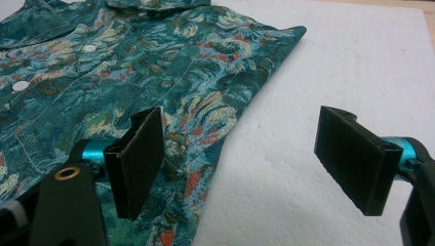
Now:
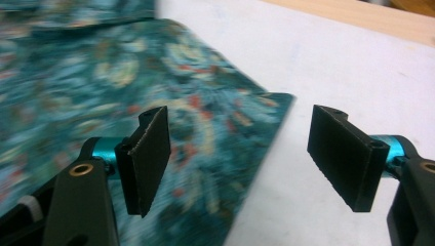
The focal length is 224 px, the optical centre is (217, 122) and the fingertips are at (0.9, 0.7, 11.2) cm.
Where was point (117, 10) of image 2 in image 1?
[184, 2]
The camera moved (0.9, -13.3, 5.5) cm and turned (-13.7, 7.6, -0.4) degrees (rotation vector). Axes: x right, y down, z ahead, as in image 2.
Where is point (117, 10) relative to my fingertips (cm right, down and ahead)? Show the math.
Same point in image 1: (184, 2)
Lens distortion: small
Without the rotation = (184, 2) rotated by (13.7, -7.6, 0.4) degrees = (145, -85)
Shift in y = -85 - 10 = -95 px
Pixels from centre = -85 - 122 = -207 px
Depth = (focal length * move down - pixels from centre * move ahead) / shift = (224 * (-13.3) - (-207) * 5.5) / (-95) = (-2979.2 - (-1138.5)) / (-95) = -1840.7 / (-95) = 19.4 cm
Right of the camera = (x - centre x) * depth / focal length = (117 - 217) * 19.4 / 224 = -8.7 cm
Down from the camera = (y - centre y) * depth / focal length = (10 - 122) * 19.4 / 224 = -9.7 cm
From the fingertips = (right, down, depth) - fingertips = (-8.7, -9.7, 19.4) - (0.9, 0.7, 11.2) = (-9.6, -10.4, 8.2) cm
Between the fingers? no
